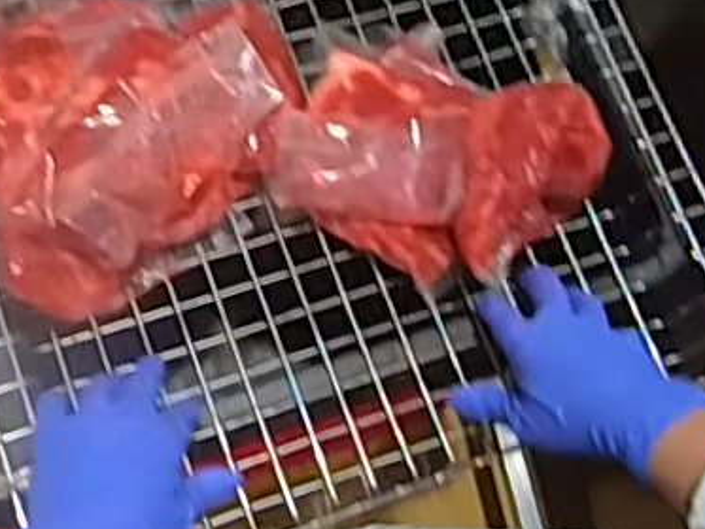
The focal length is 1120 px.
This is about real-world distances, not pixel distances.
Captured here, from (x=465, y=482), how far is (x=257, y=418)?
0.848 m

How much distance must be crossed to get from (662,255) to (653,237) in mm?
14

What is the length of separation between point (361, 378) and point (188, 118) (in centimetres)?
19.1

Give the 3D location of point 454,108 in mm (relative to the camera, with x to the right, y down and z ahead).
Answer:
(61, -95, 699)

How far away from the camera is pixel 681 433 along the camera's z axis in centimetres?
55.2

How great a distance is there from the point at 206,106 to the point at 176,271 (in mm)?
102

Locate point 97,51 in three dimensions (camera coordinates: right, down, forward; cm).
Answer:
(-15.4, -12.8, 66.7)

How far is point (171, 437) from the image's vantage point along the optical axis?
1.885 feet

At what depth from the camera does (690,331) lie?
2.435 ft

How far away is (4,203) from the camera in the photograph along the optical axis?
0.619m

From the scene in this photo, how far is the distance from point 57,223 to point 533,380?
27.6 centimetres

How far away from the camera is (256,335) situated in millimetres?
683

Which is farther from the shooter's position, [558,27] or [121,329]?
[558,27]

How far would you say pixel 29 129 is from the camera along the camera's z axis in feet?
2.064

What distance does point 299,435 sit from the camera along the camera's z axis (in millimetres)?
670

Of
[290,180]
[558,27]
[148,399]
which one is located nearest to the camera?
[148,399]

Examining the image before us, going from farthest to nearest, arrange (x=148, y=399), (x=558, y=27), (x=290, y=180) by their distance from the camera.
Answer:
1. (x=558, y=27)
2. (x=290, y=180)
3. (x=148, y=399)

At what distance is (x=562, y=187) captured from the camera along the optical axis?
703 mm

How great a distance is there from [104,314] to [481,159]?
0.793ft

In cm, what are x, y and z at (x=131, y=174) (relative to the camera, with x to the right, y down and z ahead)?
(-12.7, -5.1, 63.4)

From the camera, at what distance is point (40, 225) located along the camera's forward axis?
62.0 centimetres

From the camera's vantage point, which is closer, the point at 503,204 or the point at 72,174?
the point at 72,174
